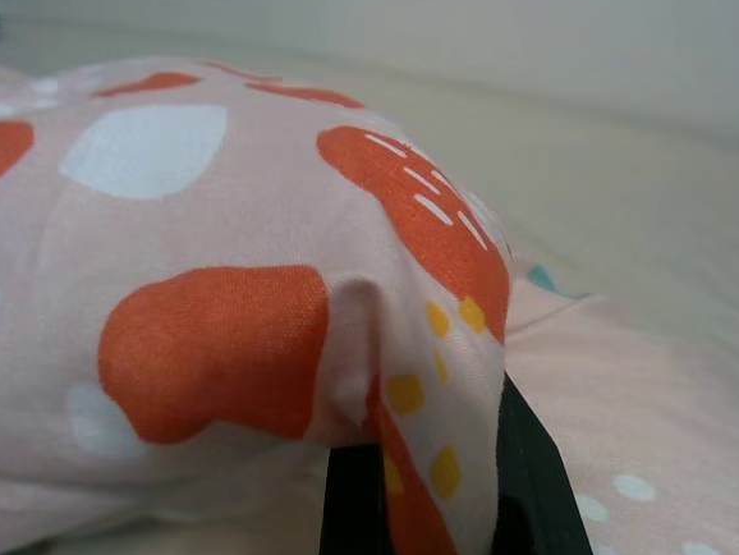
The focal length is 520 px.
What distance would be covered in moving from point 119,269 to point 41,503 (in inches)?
1.61

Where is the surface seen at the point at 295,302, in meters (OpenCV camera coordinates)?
(-0.009, 0.003, 0.064)

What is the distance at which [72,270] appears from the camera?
0.073 meters

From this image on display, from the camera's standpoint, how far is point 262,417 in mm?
67

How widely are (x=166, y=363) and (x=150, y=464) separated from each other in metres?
0.017

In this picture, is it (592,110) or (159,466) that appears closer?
(159,466)

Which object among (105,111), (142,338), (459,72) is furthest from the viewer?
(459,72)

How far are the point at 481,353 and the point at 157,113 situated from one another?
0.065 meters

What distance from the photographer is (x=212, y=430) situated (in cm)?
6.7

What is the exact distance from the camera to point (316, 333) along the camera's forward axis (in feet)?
0.210

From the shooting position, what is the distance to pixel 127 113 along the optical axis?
88mm

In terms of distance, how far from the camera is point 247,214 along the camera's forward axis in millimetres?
74

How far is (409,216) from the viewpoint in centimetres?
7.5

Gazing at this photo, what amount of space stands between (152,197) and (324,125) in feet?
0.097

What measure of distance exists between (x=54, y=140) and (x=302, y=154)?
1.62 inches

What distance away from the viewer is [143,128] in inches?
3.36

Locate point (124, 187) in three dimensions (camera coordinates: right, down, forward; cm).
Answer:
(-3.7, -1.4, 7.9)

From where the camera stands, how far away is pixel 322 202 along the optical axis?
0.243 feet

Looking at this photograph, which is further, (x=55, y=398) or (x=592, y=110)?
(x=592, y=110)

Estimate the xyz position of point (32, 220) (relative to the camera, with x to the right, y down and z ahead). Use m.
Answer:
(-0.049, -0.008, 0.078)

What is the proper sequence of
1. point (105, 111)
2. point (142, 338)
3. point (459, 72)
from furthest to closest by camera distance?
point (459, 72) > point (105, 111) > point (142, 338)
